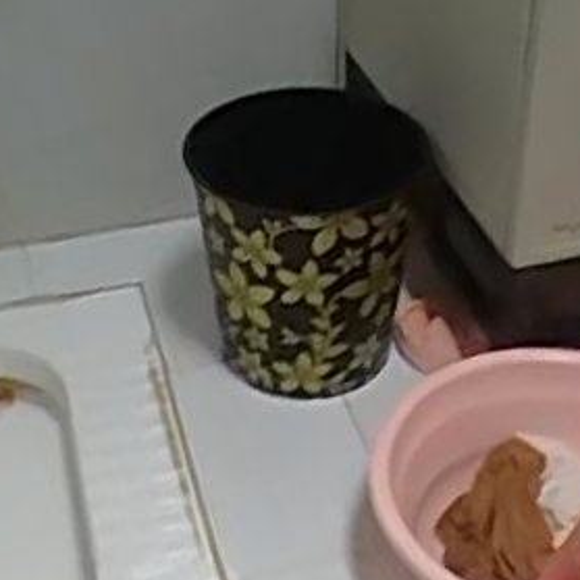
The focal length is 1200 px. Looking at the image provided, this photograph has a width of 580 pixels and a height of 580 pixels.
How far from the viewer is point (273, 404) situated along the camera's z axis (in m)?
1.255

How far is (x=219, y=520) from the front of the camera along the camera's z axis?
1.208 meters

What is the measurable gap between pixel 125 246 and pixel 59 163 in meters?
0.166

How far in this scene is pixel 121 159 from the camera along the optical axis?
154.6cm

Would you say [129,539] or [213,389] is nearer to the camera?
[129,539]

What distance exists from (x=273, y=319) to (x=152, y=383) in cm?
18.1

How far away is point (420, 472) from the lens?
1094 millimetres

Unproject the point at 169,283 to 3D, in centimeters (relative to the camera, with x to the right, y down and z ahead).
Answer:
(-13.9, -0.7, 138.8)

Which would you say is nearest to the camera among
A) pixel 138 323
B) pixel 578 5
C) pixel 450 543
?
pixel 578 5

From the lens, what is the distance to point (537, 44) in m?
0.912

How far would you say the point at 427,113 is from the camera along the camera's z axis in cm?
120.9

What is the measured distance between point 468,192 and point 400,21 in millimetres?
209

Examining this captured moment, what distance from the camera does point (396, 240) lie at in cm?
114.2

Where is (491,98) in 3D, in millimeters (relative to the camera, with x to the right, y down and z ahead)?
(207, -197, 1224)

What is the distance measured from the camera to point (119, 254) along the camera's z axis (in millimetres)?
1414

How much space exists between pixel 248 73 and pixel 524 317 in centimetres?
64.7

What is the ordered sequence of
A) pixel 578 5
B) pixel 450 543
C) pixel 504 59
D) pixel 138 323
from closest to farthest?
pixel 578 5
pixel 450 543
pixel 504 59
pixel 138 323

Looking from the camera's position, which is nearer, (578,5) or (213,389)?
(578,5)

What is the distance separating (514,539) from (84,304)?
22.71 inches

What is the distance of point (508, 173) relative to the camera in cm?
125.2

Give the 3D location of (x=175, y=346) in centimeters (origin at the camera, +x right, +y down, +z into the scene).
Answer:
(-13.0, 6.4, 137.8)

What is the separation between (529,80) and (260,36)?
0.639 meters

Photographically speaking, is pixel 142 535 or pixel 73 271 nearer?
pixel 142 535
